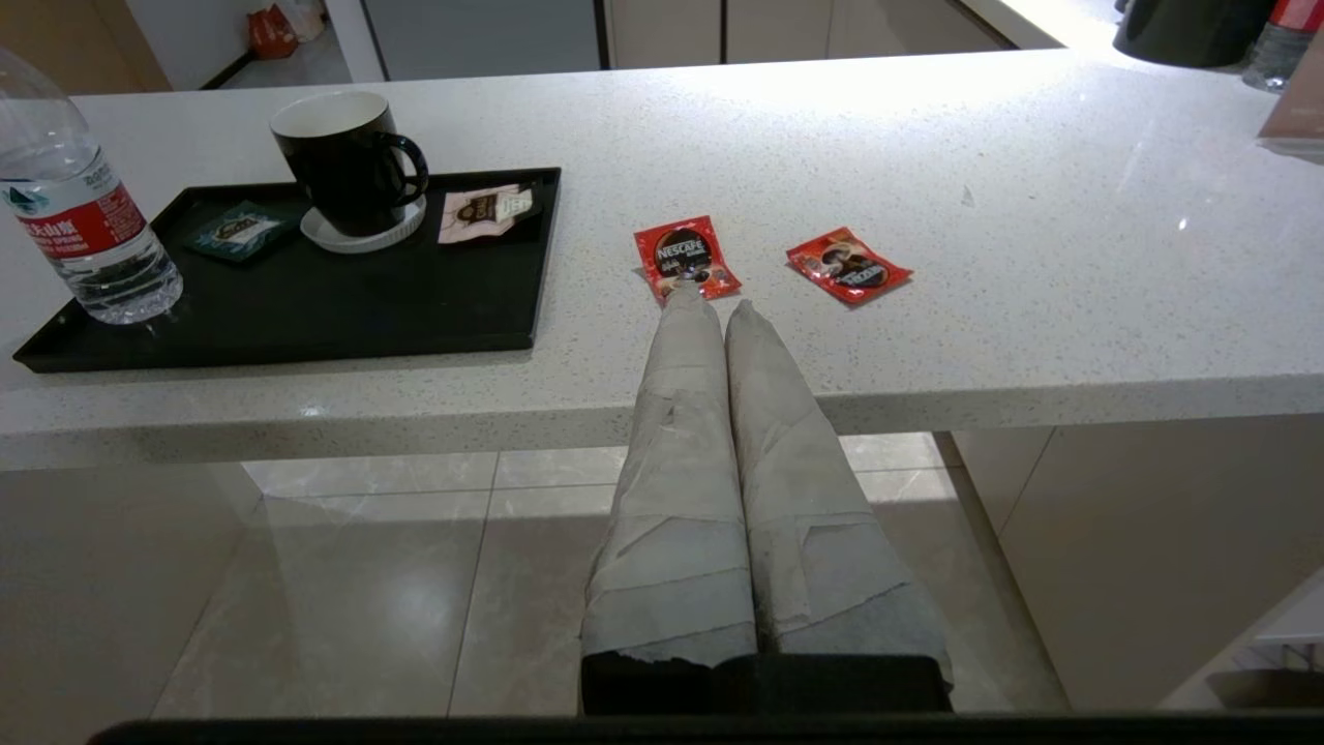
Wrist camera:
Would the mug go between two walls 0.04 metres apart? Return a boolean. false
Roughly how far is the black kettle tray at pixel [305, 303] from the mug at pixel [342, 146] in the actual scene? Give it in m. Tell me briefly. Around 0.123 metres, point to point.
